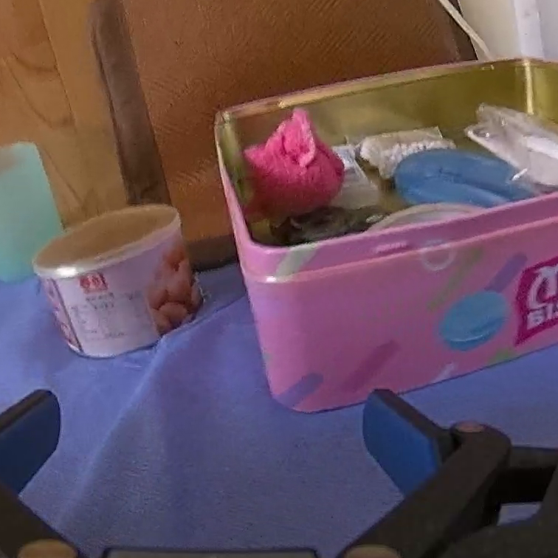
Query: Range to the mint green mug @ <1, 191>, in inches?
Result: 16.2 in
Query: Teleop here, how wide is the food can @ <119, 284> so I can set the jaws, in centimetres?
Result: 7.5 cm
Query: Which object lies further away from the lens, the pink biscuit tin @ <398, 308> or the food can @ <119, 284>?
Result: the food can
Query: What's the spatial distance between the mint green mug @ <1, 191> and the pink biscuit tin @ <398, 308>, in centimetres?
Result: 33.2 cm
